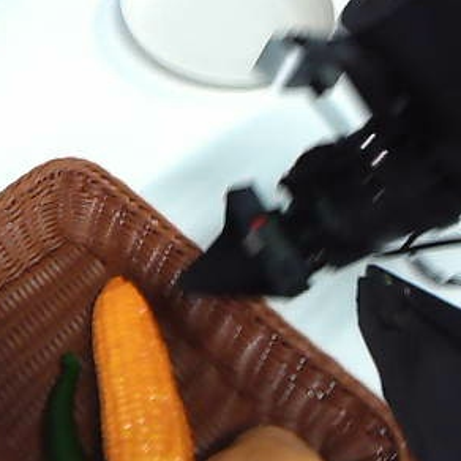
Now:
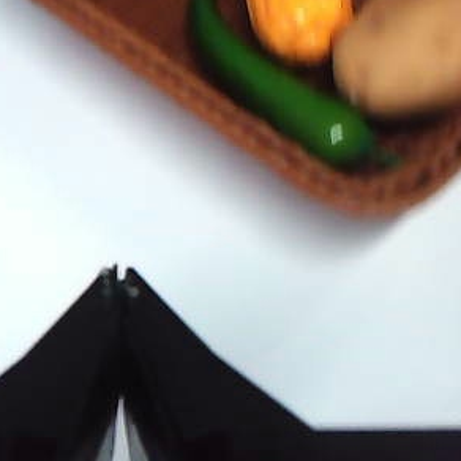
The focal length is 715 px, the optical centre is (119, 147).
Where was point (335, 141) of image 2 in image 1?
out of view
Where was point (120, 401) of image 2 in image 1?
on the gripper
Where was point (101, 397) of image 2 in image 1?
on the gripper
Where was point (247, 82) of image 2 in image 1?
out of view
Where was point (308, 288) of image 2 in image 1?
out of view
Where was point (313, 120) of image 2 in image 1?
out of view
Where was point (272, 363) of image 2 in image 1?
out of view
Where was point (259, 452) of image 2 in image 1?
on the gripper
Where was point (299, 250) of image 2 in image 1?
out of view
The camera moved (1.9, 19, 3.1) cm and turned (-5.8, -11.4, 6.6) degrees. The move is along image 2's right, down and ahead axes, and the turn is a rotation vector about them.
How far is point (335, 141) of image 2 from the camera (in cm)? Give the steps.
In image 1: out of view, so can't triangulate
Depth ≈ 31.7 cm
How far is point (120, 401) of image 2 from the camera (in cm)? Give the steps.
In image 1: it moves with the camera, so can't triangulate
Depth ≈ 11.9 cm
